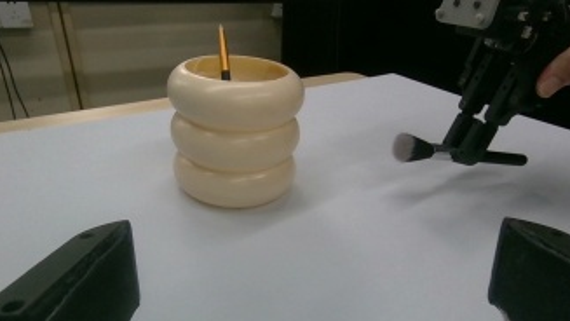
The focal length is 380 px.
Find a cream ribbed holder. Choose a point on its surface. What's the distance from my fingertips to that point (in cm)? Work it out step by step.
Where the fingertips would meet: pixel (307, 234), depth ≈ 11.4 cm
Cream ribbed holder: pixel (232, 124), depth ≈ 25.8 cm
Ahead = object depth - fingertip depth = 25.8 - 11.4 = 14.4 cm
Right of the fingertips ≈ -3.9 cm
Down from the fingertips ≈ -6.5 cm
Straight-line distance = √(ahead² + right² + down²) = √(14.4² + (-3.9)² + (-6.5)²) = 16.3 cm
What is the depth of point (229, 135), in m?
0.266
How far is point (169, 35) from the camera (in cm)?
154.5
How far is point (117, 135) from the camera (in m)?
0.401
